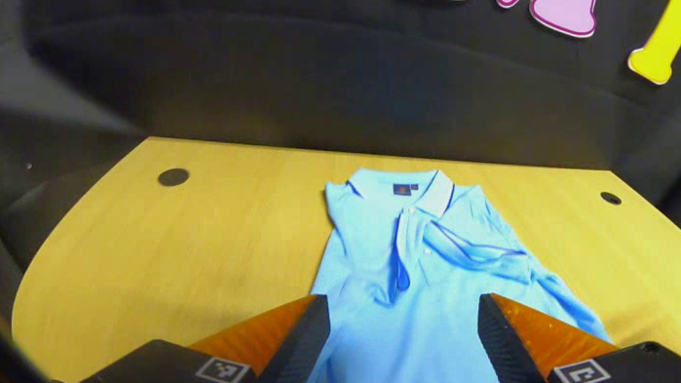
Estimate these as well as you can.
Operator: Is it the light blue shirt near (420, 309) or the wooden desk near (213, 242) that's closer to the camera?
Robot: the light blue shirt
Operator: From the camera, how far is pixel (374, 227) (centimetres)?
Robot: about 37.5 centimetres
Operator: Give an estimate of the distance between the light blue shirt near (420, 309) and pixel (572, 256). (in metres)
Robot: about 0.243 metres
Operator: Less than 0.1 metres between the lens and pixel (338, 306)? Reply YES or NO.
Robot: NO
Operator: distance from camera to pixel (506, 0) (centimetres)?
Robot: about 30.4 centimetres
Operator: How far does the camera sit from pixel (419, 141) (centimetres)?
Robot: about 51.3 centimetres
